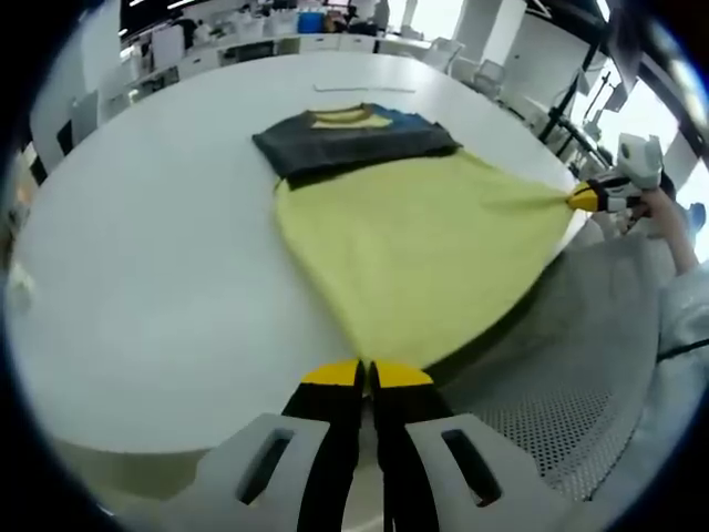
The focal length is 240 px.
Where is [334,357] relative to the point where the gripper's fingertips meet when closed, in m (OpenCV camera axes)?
(-0.022, 0.028, 0.054)

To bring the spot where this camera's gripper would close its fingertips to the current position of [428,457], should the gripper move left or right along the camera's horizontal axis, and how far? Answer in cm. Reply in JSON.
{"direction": "right", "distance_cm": 2.0}

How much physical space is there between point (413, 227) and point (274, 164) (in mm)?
198

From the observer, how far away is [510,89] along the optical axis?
3145 mm

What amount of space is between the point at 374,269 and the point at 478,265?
102mm

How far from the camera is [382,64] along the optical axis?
718 millimetres

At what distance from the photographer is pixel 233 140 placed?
0.310 m

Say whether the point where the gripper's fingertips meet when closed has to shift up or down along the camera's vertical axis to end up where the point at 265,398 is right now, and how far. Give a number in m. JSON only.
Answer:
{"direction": "down", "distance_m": 0.058}

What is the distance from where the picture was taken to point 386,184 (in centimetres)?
27.0

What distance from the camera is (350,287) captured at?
0.183 m

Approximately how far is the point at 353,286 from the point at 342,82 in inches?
23.78

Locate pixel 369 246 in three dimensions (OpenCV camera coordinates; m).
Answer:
(0.005, -0.013, 0.211)

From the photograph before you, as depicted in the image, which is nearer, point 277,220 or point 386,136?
point 277,220

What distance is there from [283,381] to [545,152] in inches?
35.66

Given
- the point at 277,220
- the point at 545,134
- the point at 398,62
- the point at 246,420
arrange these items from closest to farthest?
the point at 246,420, the point at 277,220, the point at 545,134, the point at 398,62

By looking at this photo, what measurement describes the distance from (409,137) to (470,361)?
32.1cm

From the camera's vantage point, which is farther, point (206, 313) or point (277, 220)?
point (277, 220)

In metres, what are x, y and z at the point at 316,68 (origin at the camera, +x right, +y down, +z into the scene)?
(-0.160, -0.649, 0.584)

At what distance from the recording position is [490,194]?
27.9 centimetres

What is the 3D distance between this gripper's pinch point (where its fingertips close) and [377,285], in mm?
70

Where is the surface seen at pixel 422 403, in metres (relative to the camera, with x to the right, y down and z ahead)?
(0.021, 0.051, 0.072)

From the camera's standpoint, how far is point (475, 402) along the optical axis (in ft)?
0.555

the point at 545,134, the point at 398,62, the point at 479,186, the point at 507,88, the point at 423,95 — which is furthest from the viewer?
the point at 507,88

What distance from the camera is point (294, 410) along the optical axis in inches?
2.63

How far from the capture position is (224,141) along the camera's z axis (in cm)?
30.6

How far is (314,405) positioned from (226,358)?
0.136 metres

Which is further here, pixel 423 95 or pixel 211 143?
pixel 423 95
